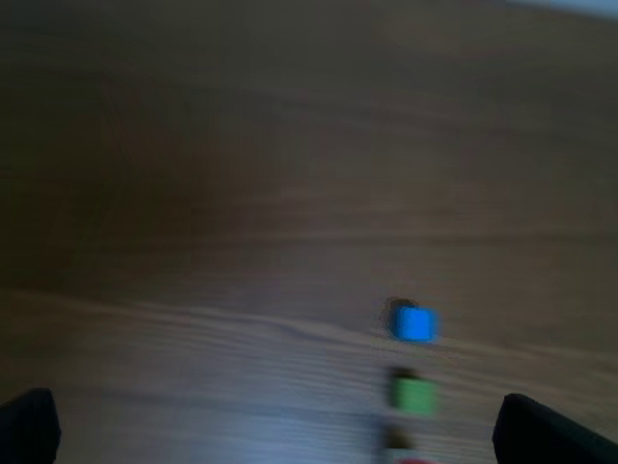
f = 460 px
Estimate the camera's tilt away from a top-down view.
About 19 deg.
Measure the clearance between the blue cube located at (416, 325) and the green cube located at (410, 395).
About 1.2 inches.
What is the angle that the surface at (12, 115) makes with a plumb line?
About 90 deg.
